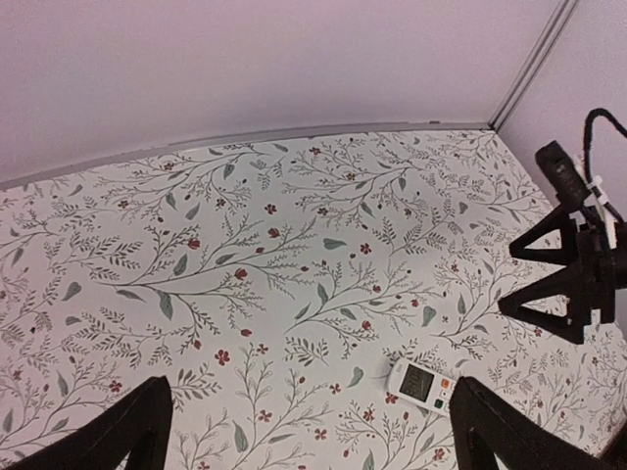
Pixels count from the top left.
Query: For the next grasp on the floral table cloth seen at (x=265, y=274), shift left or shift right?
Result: left
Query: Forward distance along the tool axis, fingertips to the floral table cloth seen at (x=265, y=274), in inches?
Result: 11.2
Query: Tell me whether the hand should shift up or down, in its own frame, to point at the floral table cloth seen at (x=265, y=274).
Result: down
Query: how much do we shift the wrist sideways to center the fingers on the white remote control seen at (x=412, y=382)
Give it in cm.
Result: 11.6 right
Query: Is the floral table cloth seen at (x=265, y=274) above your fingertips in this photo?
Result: yes
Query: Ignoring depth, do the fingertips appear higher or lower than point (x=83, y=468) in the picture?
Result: higher
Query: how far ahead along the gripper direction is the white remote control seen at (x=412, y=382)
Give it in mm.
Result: 178
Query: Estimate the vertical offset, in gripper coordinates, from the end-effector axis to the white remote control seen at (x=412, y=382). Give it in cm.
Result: 21.6 down
